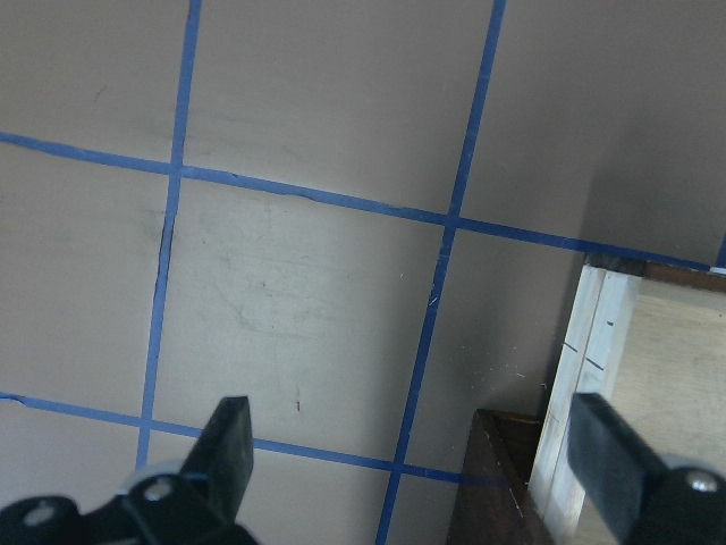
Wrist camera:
depth of point (x=172, y=28)
42.5 cm
Depth estimate for point (x=353, y=251), please.
45.9 cm
Depth to point (x=472, y=449), please.
47.1 cm
Does the gap between the lens and point (x=439, y=493) exceed 100 cm?
no
